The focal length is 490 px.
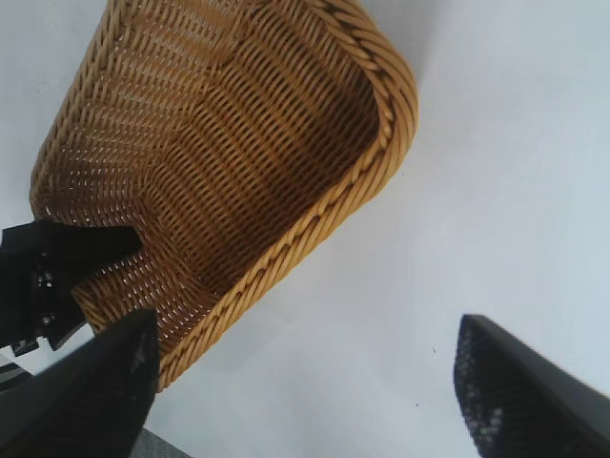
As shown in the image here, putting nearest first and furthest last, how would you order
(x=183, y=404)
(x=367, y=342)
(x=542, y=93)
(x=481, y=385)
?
1. (x=481, y=385)
2. (x=542, y=93)
3. (x=367, y=342)
4. (x=183, y=404)

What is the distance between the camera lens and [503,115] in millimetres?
244

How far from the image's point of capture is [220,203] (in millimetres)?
336

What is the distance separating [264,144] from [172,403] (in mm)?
243

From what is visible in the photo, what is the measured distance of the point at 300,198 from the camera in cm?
30.2

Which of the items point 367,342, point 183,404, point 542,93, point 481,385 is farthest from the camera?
point 183,404

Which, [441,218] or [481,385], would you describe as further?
[441,218]

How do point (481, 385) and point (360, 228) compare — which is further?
point (360, 228)

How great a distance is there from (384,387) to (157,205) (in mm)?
205

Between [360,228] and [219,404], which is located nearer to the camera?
[360,228]

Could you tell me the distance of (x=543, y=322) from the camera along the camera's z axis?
0.247 metres

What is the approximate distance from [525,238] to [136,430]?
0.670 feet

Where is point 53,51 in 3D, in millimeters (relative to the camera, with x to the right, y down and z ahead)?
(-221, -145, 429)

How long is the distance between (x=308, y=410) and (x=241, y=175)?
0.166 meters

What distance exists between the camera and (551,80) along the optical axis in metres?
0.231

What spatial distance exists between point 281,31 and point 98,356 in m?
0.244

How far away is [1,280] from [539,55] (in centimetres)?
31.2

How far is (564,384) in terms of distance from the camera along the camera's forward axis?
0.087m

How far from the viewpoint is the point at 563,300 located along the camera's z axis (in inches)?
9.48

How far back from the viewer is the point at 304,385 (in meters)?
0.333

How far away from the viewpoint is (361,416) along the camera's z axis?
31.2 cm

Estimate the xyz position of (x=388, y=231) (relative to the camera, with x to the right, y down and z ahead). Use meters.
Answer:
(0.047, 0.008, 0.285)

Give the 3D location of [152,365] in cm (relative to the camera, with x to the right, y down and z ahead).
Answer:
(-3.7, 3.5, 11.7)
